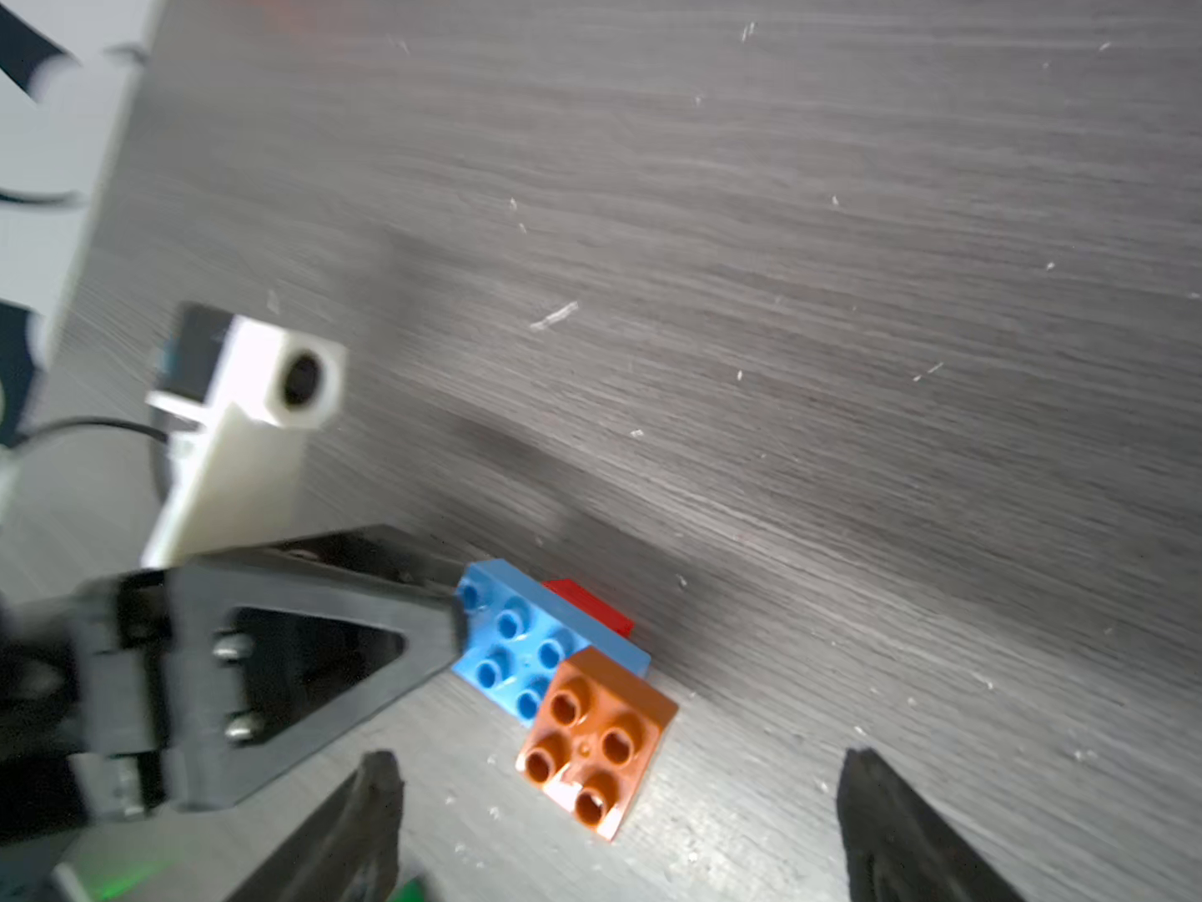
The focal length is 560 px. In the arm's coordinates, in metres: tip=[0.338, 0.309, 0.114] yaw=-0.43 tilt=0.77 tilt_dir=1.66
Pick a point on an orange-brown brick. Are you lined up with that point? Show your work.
Orange-brown brick: pixel (595, 743)
Where the gripper would land, going straight down: (768, 680)
Offset right in the picture ≈ -0.032 m
Offset up in the picture ≈ -0.008 m
Picture right, in the arm's axes = (cos(yaw), sin(yaw)) = (cos(-0.43), sin(-0.43)) = (0.909, -0.417)
Picture up, in the arm's axes = (-sin(yaw), cos(yaw)) = (0.417, 0.909)
Move = offset right × picture right + offset up × picture up = -0.032 × (0.909, -0.417) + (-0.008) × (0.417, 0.909) = (-0.032, 0.006) m
New position = tip + move = (0.338, 0.309) + (-0.032, 0.006) = (0.306, 0.315) m
Distance to move = √((-0.032)² + 0.006²) = 0.033 m
Lined up (within 0.02 m)? 0.033 ≥ 0.02, so no
